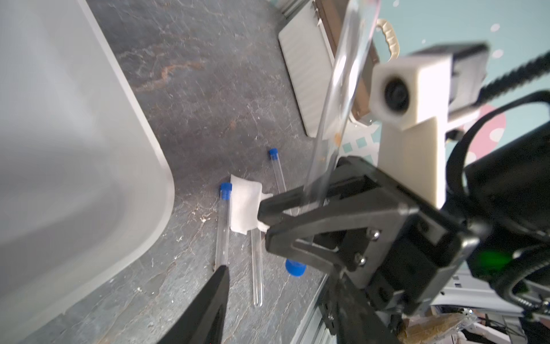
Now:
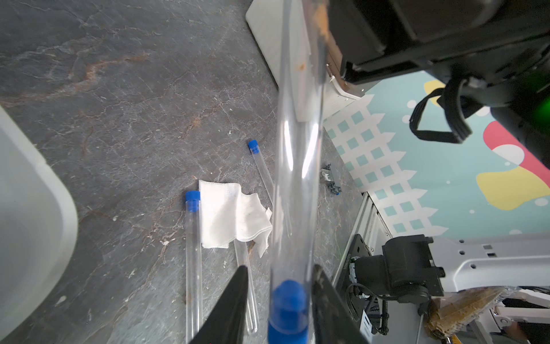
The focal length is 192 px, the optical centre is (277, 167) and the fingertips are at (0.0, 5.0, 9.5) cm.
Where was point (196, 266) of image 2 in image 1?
[223, 243]
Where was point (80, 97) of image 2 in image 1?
[156, 93]
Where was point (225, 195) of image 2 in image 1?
[249, 191]
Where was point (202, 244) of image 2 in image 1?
[230, 226]
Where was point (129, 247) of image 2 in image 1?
[179, 218]
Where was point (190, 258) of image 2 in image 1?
[220, 236]
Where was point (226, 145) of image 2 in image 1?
[252, 149]
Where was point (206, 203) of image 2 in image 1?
[235, 195]
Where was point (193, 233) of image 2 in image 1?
[223, 217]
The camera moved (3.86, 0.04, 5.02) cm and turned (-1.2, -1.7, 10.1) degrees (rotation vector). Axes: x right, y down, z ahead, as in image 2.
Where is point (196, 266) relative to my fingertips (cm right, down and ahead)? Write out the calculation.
Same point in image 1: (223, 243)
Lens distortion: small
Without the rotation = (223, 243) rotated by (1.2, 1.7, -10.1) degrees = (243, 246)
Disparity in x = 243 - 196 = 47 px
Pixels from centre = 243 - 277 = -34 px
Depth = (focal length * move right - pixels from centre * move ahead) / disparity = (192 * 3.86 - (-34) * 5.02) / 47 = (741.12 - (-170.68)) / 47 = 911.8 / 47 = 19.4 cm
Right of the camera: about -8.2 cm
Down from the camera: about 9.4 cm
From the fingertips = (right, down, depth) - fingertips = (-8.2, 9.4, 19.4) - (0.0, 5.0, 9.5) = (-8.2, 4.4, 9.9) cm
Between the fingers? no
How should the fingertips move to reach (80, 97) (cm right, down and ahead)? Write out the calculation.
Same point in image 1: (156, 93)
Lens distortion: small
Without the rotation = (156, 93) rotated by (1.2, 1.7, -10.1) degrees = (152, 112)
Disparity in x = 152 - 80 = 72 px
Pixels from centre = 152 - 277 = -125 px
Depth = (focal length * move right - pixels from centre * move ahead) / disparity = (192 * 3.86 - (-125) * 5.02) / 72 = (741.12 - (-627.5)) / 72 = 1368.62 / 72 = 19.0 cm
Right of the camera: about -19.6 cm
Down from the camera: about -6.4 cm
From the fingertips = (right, down, depth) - fingertips = (-19.6, -6.4, 19.0) - (0.0, 5.0, 9.5) = (-19.6, -11.4, 9.5) cm
Between the fingers? no
